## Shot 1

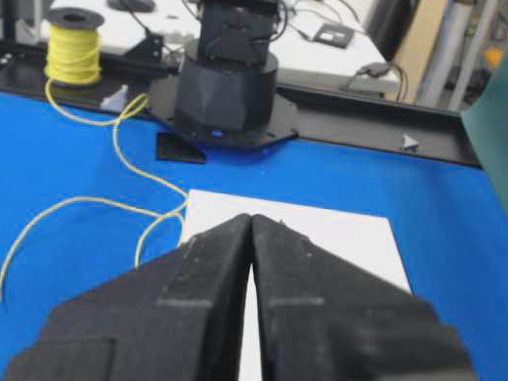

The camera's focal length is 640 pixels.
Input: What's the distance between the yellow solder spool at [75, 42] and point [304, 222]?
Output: approx. 0.383 m
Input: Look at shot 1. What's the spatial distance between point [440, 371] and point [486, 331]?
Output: approx. 0.537 m
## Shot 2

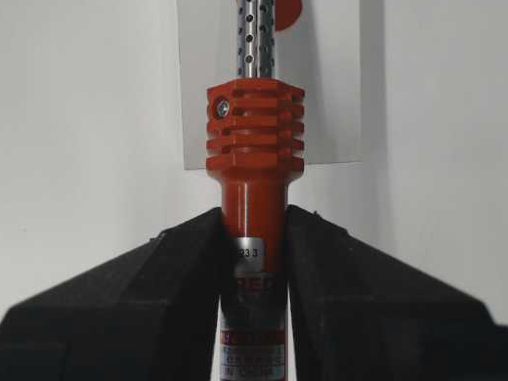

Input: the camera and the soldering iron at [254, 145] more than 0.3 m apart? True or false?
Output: false
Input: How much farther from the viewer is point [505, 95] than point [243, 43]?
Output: approx. 0.061 m
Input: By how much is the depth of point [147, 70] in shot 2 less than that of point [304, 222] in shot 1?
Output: 0.454 m
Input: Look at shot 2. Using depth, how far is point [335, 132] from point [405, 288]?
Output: approx. 0.114 m
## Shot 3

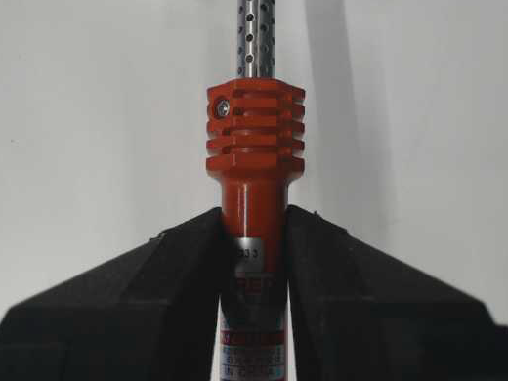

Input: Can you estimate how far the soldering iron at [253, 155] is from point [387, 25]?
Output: approx. 0.088 m
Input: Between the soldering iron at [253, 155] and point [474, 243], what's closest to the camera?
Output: the soldering iron at [253, 155]
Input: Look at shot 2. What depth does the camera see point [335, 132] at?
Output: approx. 0.196 m
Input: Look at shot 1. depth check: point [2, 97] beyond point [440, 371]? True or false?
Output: true
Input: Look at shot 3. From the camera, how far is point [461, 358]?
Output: approx. 0.072 m
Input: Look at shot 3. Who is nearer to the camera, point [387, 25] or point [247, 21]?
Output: point [247, 21]
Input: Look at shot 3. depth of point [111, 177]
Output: approx. 0.202 m
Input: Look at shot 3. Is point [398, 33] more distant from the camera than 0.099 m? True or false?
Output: true
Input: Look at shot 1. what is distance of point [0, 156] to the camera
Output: approx. 0.666 m
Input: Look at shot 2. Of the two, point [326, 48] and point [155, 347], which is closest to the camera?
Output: point [155, 347]
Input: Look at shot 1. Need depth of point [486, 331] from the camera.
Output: approx. 0.562 m
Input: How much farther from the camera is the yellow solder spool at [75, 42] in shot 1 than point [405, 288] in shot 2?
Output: 0.716 m
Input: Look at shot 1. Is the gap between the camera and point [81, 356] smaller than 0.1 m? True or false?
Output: true
